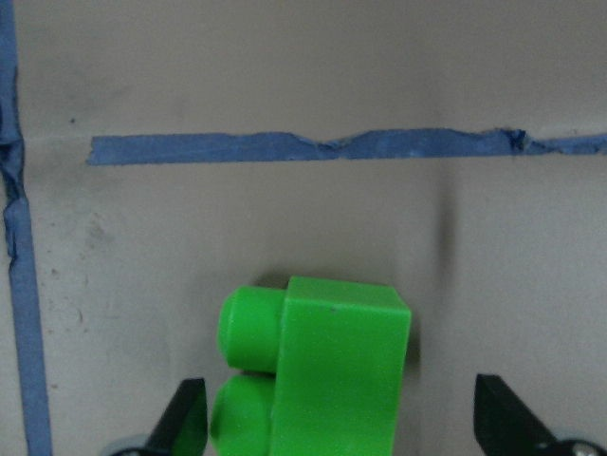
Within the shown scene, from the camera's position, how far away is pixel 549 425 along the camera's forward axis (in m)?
0.165

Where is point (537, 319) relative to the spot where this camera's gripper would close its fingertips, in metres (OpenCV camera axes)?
(0.073, -0.024, 0.000)

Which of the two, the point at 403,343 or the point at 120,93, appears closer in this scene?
the point at 403,343

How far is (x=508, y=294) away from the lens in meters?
0.160

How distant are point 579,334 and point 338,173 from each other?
0.349ft

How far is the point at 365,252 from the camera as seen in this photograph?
159 millimetres

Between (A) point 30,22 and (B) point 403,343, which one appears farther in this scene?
(A) point 30,22

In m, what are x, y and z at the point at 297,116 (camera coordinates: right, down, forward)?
(-0.003, -0.039, 0.153)

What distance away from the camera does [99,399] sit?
0.166 meters

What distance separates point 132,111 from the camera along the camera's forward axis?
0.154m

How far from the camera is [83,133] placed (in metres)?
0.155

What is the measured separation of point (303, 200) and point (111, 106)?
0.074m

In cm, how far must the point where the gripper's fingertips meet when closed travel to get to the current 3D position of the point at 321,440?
3.1

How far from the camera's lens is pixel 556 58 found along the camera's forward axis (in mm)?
150

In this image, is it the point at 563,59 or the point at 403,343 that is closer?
the point at 403,343

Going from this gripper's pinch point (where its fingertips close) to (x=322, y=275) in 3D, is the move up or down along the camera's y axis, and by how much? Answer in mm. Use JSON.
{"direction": "up", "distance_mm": 41}

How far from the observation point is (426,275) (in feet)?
0.522

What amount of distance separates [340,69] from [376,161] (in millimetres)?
33

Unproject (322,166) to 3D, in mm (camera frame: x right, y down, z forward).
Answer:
(6, -22, 155)

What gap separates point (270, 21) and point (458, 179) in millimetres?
85

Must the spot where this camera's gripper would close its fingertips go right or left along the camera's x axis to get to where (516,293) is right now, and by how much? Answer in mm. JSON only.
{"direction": "right", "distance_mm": 65}

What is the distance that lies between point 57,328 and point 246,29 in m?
0.127

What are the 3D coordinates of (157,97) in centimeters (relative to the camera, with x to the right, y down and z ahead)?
(-5.1, -4.5, 15.3)

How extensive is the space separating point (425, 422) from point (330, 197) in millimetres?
91

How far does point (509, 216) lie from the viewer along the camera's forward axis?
15.7 cm
